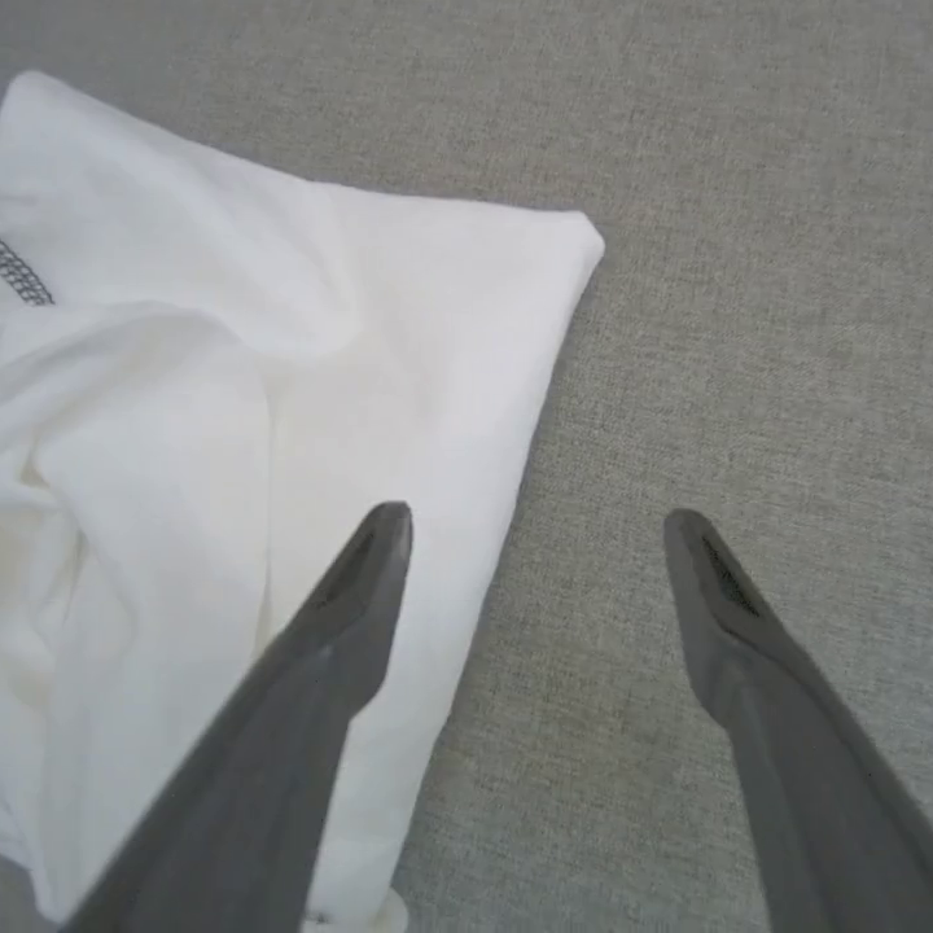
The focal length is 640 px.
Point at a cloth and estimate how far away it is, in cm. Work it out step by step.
Location: (239, 354)
Edges: (16, 860), (226, 155)
Size in pixels = √((226 - 16)² + (860 - 155)²) = 736 px
Actual size ≈ 18.7 cm
Distance from the camera = focal length · actual size / size in pixels = 640 · 18.7 / 736 = 16.3 cm
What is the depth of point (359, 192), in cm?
17.8
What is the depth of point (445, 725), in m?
0.151
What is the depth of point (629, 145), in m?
0.185
